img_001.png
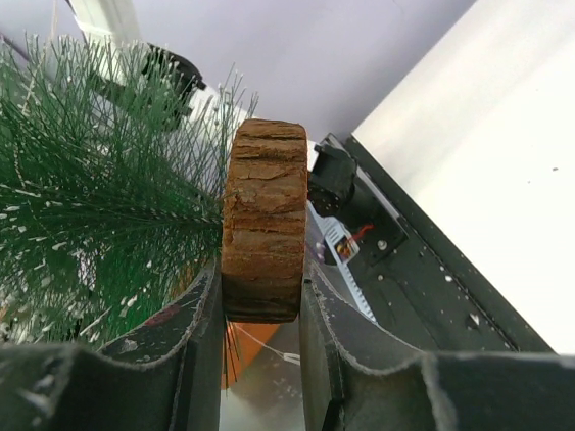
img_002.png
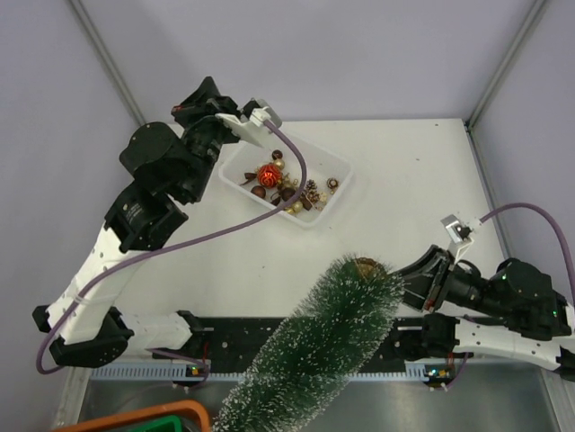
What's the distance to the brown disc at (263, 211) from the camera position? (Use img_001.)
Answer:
12.3 cm
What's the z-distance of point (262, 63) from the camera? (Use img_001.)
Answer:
81.2 cm
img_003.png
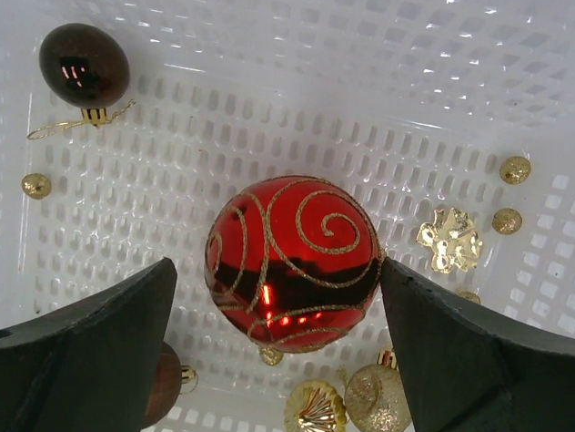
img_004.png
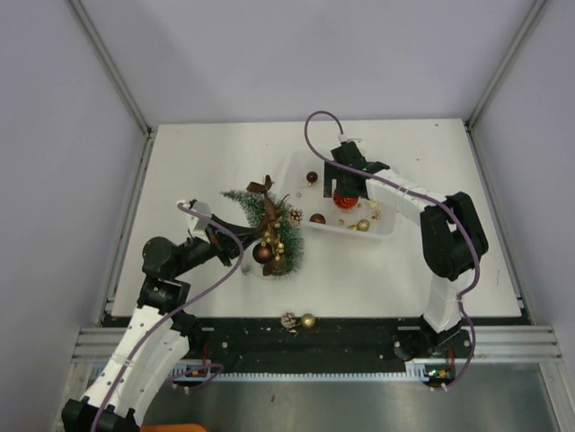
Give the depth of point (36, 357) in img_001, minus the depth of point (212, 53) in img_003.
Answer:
-15.4 cm
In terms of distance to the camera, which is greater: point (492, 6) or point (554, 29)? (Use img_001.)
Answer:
Point (492, 6)
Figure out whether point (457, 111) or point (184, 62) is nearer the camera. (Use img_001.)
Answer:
Point (184, 62)
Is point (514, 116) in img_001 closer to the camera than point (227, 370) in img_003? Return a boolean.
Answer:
False
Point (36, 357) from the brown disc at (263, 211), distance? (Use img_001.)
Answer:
9.2 cm
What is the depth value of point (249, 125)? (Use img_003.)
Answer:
19.2 cm
